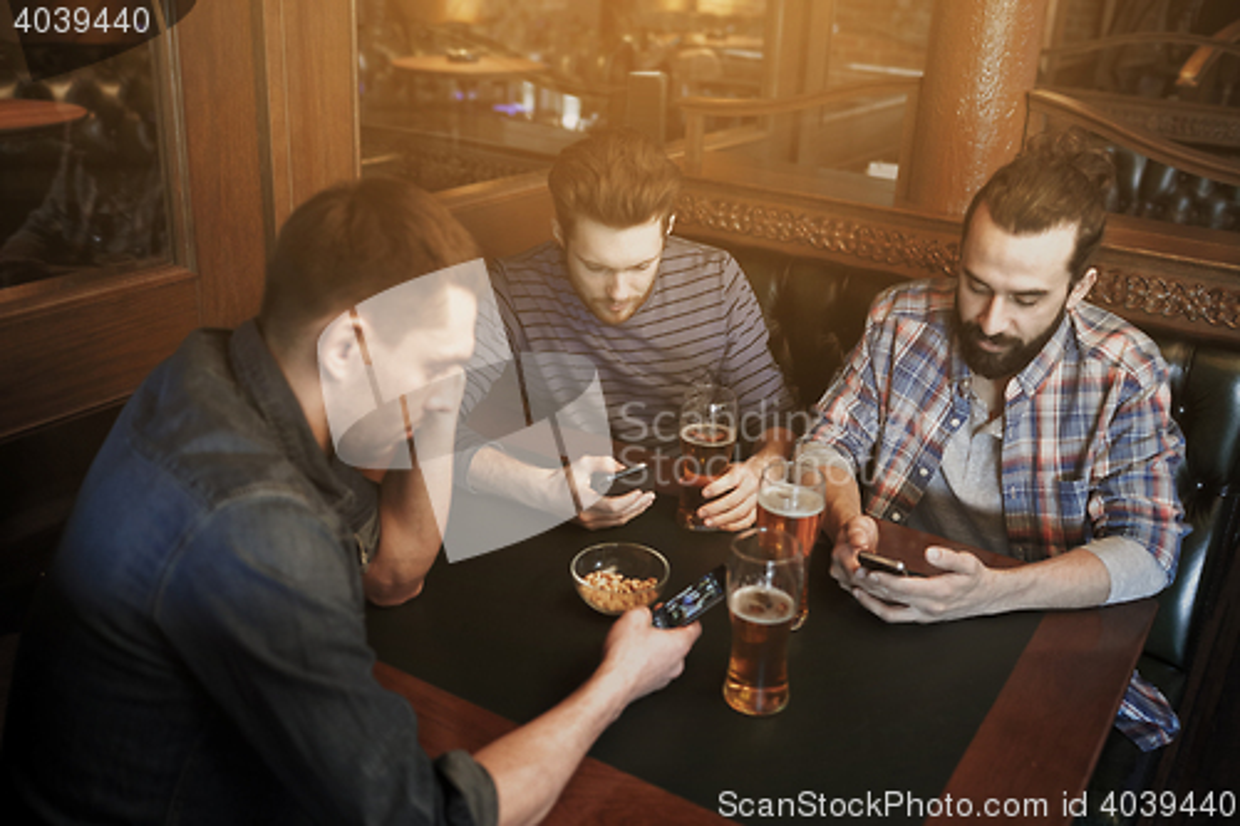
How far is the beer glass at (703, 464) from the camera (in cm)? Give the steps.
Edge pixels: (709, 380), (699, 530)
True size ~ 24.0 cm
Size in the image = sqrt((709 - 699)**2 + (530 - 380)**2) = 150 px
Focal length ~ 950 px
Depth = focal length * true size / size in the image = 950 * 24.0 / 150 = 152.0 cm
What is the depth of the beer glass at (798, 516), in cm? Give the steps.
Edge pixels: (792, 460), (792, 629)
True size ~ 24.0 cm
Size in the image = 629 - 460 = 169 px
Depth = focal length * true size / size in the image = 950 * 24.0 / 169 = 134.9 cm
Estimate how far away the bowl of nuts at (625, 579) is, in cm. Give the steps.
Edge pixels: (570, 575), (670, 575)
True size ~ 13.6 cm
Size in the image = 670 - 570 = 100 px
Depth = focal length * true size / size in the image = 950 * 13.6 / 100 = 129.2 cm
